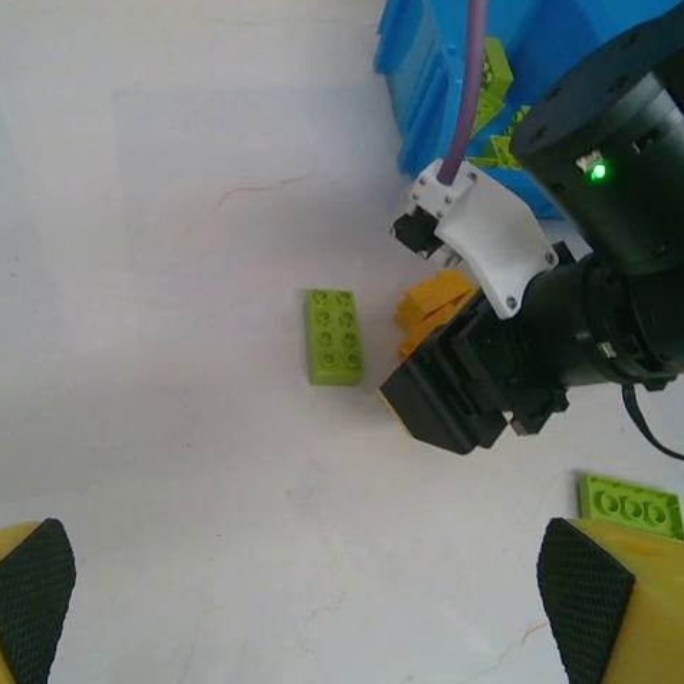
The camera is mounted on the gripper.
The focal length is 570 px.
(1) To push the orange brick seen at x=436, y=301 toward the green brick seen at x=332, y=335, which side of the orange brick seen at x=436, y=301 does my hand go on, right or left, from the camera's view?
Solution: right
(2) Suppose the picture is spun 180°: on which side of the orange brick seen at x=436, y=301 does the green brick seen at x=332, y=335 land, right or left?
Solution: right
